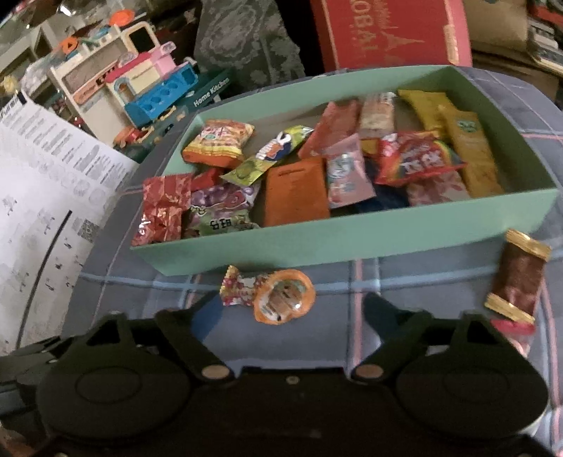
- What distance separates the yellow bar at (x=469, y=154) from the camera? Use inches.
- 7.9 in
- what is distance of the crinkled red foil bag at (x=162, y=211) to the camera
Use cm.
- 22.7 cm
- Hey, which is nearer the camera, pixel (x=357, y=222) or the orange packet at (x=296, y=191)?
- pixel (x=357, y=222)
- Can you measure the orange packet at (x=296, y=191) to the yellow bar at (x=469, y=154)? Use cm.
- 17.5 cm
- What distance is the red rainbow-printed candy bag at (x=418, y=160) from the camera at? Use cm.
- 20.0 cm
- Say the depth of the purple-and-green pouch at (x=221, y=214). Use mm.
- 222 mm
